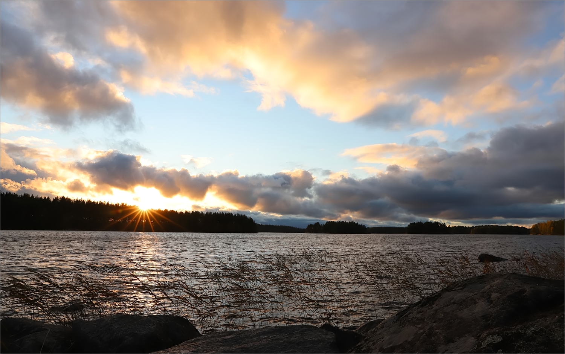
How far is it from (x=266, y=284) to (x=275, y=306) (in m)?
3.57

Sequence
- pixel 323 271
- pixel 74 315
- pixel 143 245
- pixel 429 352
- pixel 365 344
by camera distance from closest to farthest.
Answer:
pixel 429 352, pixel 365 344, pixel 74 315, pixel 323 271, pixel 143 245

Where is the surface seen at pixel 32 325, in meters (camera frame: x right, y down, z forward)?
(-6.70, 4.00, 8.55)

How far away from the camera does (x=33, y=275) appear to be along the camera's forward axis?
21.2 metres

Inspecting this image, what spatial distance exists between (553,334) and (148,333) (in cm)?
814

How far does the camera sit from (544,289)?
4945 mm

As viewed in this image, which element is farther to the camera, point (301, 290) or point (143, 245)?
point (143, 245)

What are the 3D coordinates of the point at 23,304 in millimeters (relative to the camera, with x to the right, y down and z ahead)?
(-9788, 4812, 12055)

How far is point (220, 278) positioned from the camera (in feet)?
64.7

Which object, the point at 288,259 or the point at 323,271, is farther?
the point at 288,259

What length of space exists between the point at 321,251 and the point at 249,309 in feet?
99.4

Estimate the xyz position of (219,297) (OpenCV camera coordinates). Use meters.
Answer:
(-3.13, 5.97, 15.80)

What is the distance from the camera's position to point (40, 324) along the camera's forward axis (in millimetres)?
8781

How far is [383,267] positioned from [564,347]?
72.7 feet

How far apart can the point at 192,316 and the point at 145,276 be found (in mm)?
9940

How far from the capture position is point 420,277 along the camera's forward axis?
2102cm

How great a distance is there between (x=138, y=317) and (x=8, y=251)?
4315cm

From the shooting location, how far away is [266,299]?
15617 millimetres

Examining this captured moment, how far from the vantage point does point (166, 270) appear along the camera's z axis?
24.6 meters

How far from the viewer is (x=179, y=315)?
13.1m

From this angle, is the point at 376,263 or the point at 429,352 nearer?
the point at 429,352

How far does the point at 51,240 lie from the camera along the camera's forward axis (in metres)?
65.5

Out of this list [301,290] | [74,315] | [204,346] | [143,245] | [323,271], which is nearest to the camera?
[204,346]
